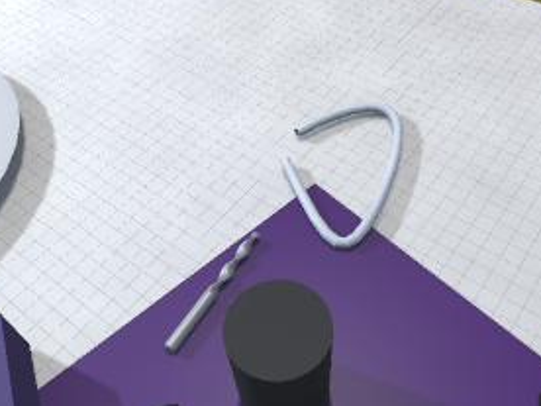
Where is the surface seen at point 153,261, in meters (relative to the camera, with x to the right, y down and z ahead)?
(-0.067, 0.033, 0.319)

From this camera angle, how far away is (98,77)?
428 mm

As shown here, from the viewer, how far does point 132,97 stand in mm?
411

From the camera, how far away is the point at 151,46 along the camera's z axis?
450mm

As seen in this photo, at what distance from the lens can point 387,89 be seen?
401mm

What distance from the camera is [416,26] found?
447mm

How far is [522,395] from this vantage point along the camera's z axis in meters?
0.256

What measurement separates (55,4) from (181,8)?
0.372 ft

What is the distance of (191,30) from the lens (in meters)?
0.460

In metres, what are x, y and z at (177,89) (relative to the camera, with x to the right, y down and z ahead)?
(-0.069, -0.084, 0.414)

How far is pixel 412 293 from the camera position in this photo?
293 millimetres
